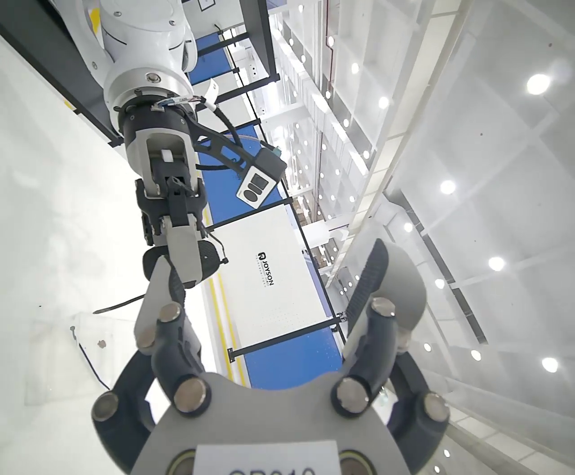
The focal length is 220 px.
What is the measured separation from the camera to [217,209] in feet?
5.270

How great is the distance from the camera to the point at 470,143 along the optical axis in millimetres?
2323

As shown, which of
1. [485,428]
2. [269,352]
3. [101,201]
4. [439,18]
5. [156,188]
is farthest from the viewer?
[485,428]

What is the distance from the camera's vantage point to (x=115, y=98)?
17.3cm

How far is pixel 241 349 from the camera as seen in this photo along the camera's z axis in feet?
4.278

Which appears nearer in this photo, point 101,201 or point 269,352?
point 101,201

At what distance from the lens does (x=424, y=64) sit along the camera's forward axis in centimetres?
230.8

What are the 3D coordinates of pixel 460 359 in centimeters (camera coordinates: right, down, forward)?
(271.2, 206.7, 323.8)

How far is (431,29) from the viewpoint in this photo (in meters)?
2.064

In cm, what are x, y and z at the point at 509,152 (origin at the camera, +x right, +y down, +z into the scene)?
(215.4, -69.6, 199.1)

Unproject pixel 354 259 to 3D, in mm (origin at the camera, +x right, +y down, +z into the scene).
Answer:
(1663, 801, 5251)

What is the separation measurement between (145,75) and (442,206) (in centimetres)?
347.6

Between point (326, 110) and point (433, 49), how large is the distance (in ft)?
5.661

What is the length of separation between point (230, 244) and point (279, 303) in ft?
1.682

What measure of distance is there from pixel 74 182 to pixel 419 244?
12.930 feet

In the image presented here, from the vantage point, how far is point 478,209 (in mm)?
2438

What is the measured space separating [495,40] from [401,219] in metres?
2.388

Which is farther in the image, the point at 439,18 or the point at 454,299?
the point at 454,299

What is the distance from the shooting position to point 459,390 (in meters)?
3.207

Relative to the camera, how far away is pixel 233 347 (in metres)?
1.310

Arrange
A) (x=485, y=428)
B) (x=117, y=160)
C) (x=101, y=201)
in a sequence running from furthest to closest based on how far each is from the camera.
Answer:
(x=485, y=428)
(x=117, y=160)
(x=101, y=201)

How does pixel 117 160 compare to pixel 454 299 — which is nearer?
pixel 117 160

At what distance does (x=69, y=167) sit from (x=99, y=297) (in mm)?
206
